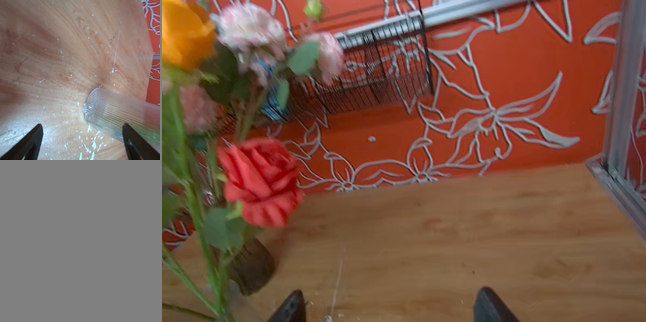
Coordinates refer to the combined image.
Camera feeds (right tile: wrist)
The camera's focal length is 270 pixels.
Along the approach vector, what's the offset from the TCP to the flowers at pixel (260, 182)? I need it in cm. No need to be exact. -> 15 cm
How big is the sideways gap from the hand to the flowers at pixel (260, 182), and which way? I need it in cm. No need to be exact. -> Left: 12 cm
